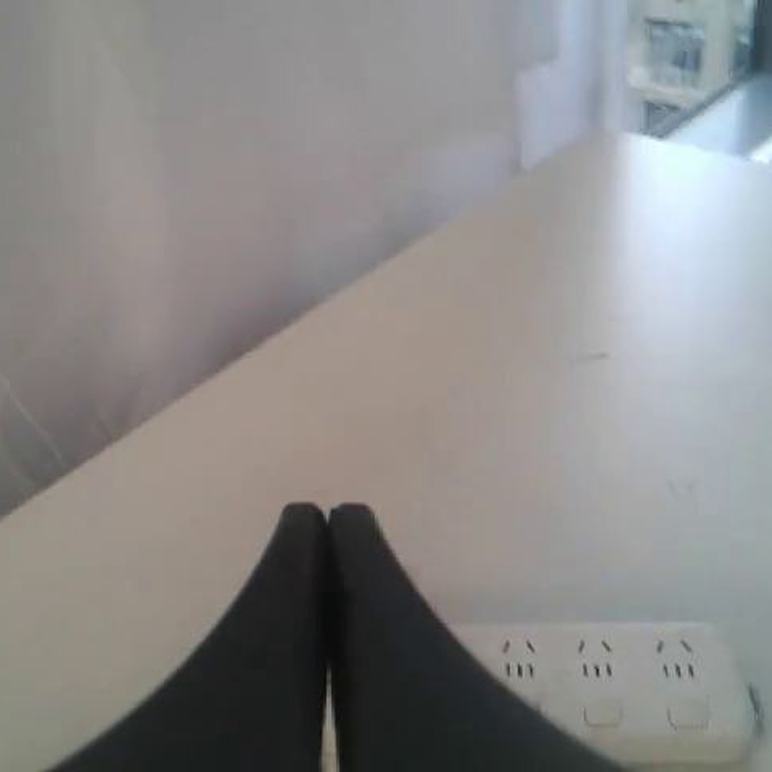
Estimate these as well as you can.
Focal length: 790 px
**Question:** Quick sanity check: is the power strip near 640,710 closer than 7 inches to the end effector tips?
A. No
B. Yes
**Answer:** A

